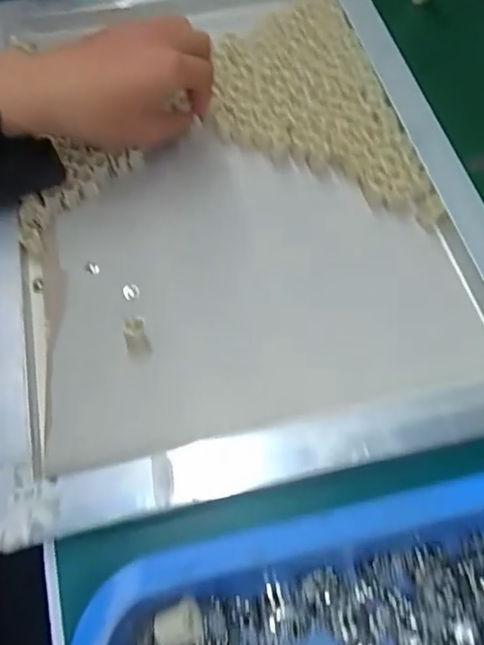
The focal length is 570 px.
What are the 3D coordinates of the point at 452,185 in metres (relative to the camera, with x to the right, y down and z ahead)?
(0.162, -0.107, 0.438)

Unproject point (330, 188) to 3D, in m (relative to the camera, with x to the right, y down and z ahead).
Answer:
(0.070, -0.109, 0.448)

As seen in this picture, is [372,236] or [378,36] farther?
[378,36]

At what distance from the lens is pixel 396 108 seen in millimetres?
466

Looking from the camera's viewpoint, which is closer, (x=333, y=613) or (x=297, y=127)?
(x=333, y=613)

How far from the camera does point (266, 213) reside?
1.492 feet

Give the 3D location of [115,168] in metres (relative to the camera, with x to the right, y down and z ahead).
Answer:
(-0.100, -0.122, 0.433)

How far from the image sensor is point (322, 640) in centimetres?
31.5

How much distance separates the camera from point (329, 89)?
46.8 cm

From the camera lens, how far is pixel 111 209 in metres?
0.442

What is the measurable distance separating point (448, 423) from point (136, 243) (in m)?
0.259

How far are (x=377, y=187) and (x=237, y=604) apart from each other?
297 millimetres

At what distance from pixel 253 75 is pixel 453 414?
31.2 centimetres

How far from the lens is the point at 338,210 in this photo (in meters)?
0.441

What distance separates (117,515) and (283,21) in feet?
1.448

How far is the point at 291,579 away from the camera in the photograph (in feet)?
1.062

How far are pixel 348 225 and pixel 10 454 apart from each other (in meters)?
0.286

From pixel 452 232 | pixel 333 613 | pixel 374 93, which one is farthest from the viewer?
pixel 374 93

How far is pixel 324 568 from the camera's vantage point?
324mm

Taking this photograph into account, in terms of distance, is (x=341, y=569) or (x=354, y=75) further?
(x=354, y=75)

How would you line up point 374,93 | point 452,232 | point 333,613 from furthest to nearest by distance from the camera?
1. point 374,93
2. point 452,232
3. point 333,613

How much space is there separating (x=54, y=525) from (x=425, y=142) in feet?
1.281

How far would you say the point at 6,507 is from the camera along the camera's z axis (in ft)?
1.048
